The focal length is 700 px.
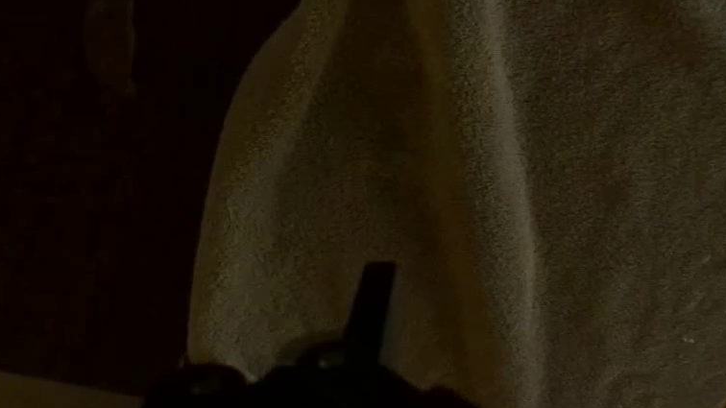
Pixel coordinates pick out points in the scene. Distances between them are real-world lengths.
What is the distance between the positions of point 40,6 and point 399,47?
0.680ft

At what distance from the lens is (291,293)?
0.562 meters

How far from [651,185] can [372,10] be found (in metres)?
0.258

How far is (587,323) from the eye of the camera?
610 mm

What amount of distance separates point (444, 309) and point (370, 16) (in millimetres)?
258

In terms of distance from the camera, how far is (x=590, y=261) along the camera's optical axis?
0.566 m

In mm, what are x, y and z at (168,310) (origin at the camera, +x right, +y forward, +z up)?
(-147, 570, -82)

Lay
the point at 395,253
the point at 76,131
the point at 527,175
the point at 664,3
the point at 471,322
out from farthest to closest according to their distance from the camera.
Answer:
the point at 471,322 > the point at 395,253 > the point at 527,175 > the point at 76,131 > the point at 664,3

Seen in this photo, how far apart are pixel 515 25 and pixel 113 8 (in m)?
0.242

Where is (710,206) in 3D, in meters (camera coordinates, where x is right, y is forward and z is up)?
(0.281, 0.540, -0.003)

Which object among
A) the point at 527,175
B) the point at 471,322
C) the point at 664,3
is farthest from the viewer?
the point at 471,322

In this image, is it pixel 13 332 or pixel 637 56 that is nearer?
pixel 637 56

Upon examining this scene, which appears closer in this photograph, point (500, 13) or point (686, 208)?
point (500, 13)

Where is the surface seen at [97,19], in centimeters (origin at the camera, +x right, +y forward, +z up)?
(-15.4, 43.7, 10.9)

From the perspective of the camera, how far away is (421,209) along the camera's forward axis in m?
0.519

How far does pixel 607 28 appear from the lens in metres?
0.446

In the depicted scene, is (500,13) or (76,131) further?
(76,131)

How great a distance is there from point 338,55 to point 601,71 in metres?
0.179

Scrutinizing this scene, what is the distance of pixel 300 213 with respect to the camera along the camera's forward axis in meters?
0.520

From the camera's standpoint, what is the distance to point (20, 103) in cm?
46.8

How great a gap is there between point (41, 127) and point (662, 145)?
42.5 cm

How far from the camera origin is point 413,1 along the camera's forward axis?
418 mm

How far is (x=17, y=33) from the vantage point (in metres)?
0.442
